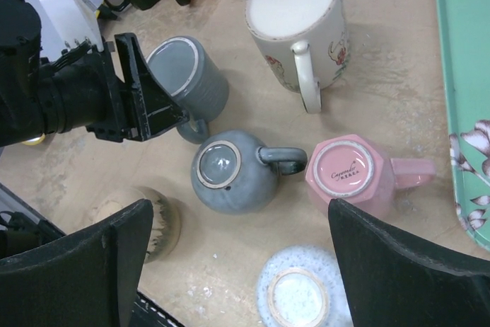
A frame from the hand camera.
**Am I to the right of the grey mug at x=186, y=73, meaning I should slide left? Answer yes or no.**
yes

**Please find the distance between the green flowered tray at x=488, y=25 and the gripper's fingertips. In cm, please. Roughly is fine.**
about 36 cm

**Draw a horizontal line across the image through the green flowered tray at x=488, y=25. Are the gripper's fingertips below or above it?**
below

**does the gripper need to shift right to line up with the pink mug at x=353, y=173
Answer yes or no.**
yes

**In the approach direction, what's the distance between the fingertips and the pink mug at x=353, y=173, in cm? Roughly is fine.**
about 7 cm

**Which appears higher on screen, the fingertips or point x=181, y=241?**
the fingertips

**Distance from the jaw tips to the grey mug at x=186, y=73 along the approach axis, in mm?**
about 251 mm

